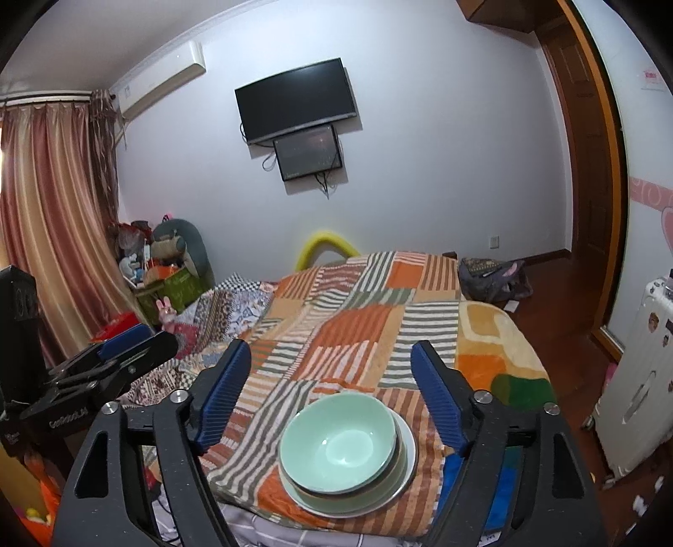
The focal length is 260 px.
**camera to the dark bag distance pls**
It's about 54.2 inches away.

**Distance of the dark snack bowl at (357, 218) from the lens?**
I don't see the dark snack bowl anywhere in the frame.

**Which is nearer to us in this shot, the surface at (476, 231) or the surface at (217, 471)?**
The surface at (217, 471).

